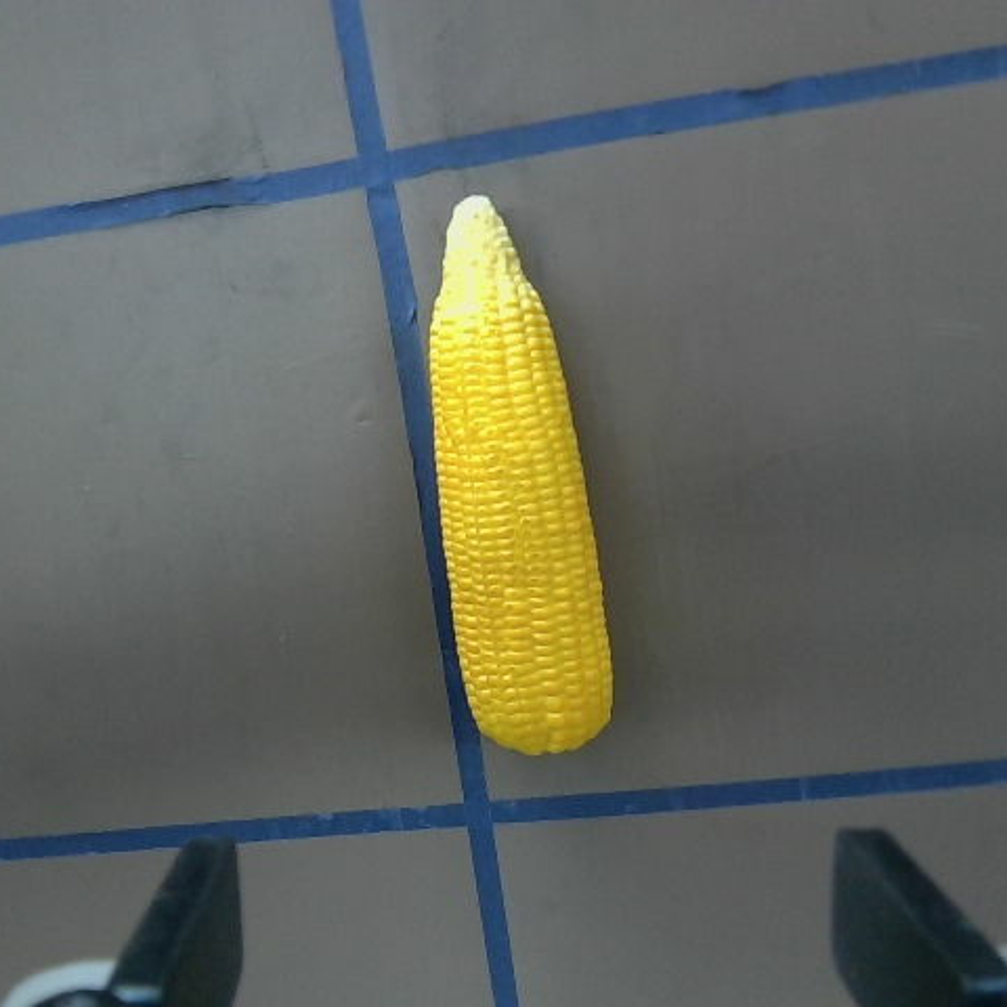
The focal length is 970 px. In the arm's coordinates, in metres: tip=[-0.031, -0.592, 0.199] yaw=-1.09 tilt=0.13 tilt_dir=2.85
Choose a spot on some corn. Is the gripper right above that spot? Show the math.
Corn: at (527, 613)
Where the gripper would land: (536, 592)
Offset right in the picture ≈ -0.002 m
Offset up in the picture ≈ -0.007 m
Picture right, in the arm's axes = (cos(yaw), sin(yaw)) = (cos(-1.09), sin(-1.09)) = (0.462, -0.887)
Picture up, in the arm's axes = (-sin(yaw), cos(yaw)) = (0.887, 0.462)
Move = offset right × picture right + offset up × picture up = -0.002 × (0.462, -0.887) + (-0.007) × (0.887, 0.462) = (-0.007, -0.001) m
New position = tip + move = (-0.031, -0.592) + (-0.007, -0.001) = (-0.038, -0.593) m
Distance to move = √((-0.007)² + (-0.001)²) = 0.007 m
Lined up (within 0.02 m)? 0.007 < 0.02, so yes
